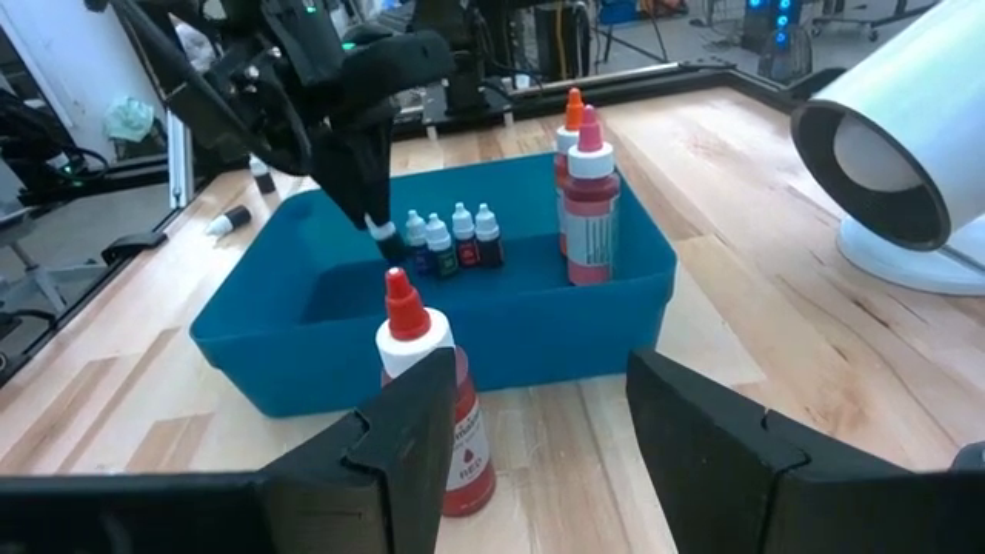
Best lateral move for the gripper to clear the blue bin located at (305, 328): right.
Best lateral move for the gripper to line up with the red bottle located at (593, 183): right.
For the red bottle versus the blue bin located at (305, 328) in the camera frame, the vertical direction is up.
